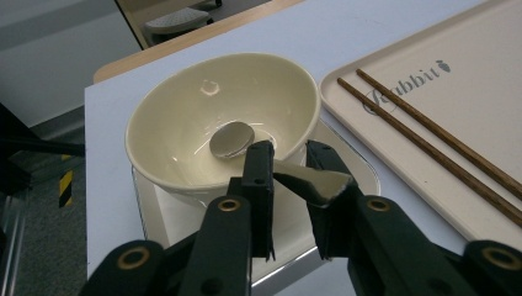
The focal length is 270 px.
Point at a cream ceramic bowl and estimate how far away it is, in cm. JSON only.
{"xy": [252, 89], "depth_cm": 21.3}
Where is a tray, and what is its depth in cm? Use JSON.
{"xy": [449, 69], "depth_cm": 24.8}
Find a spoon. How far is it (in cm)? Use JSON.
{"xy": [230, 138], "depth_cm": 20.7}
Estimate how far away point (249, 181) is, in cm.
7.9
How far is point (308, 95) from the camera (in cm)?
17.0
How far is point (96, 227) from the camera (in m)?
0.204
